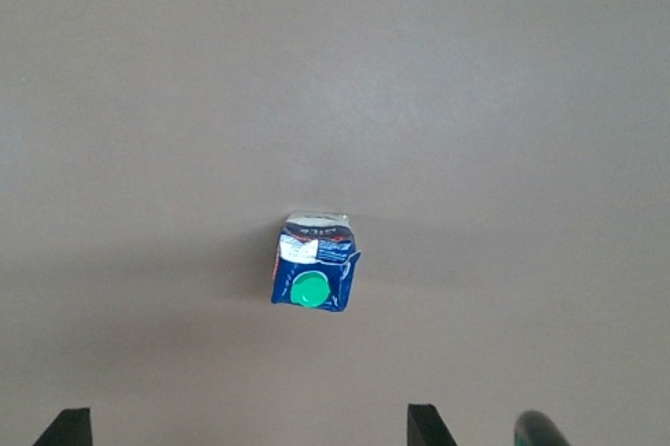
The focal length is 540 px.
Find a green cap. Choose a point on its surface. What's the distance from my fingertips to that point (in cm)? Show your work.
Where the fingertips would meet: pixel (249, 414), depth ~ 16.4 cm
Green cap: pixel (311, 290), depth ~ 46.7 cm
Ahead = object depth - fingertip depth = 46.7 - 16.4 = 30.3 cm
Right of the fingertips ~ 3.4 cm
Down from the fingertips ~ 0.2 cm
Total distance = sqrt(ahead**2 + right**2 + down**2) = sqrt(30.3**2 + 3.4**2 + 0.2**2) = 30.5 cm
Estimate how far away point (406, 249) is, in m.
0.665
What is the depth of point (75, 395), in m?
0.700
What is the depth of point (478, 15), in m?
0.630
